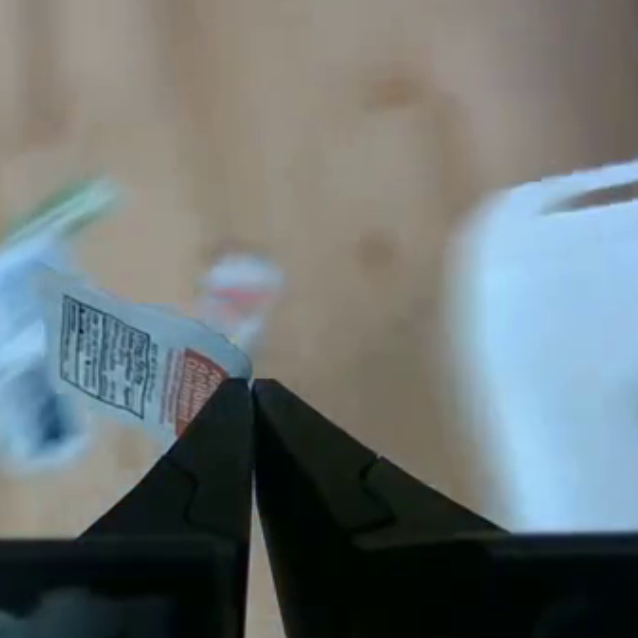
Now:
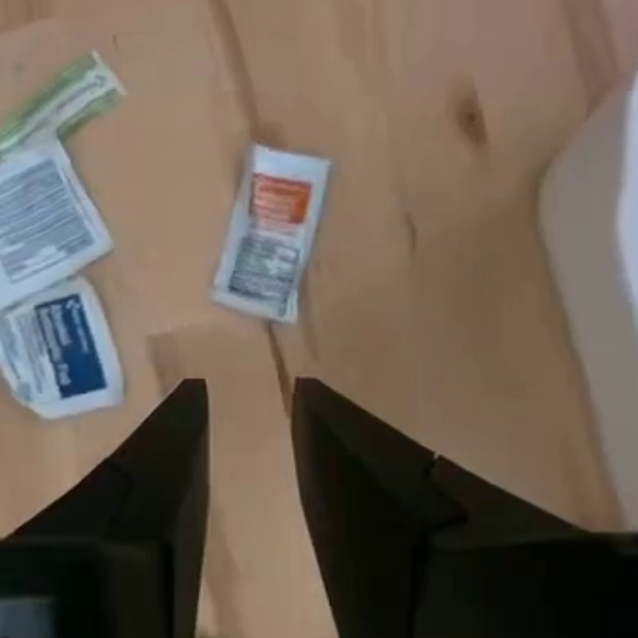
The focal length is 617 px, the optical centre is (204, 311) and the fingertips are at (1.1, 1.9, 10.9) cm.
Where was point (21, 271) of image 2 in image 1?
[14, 338]
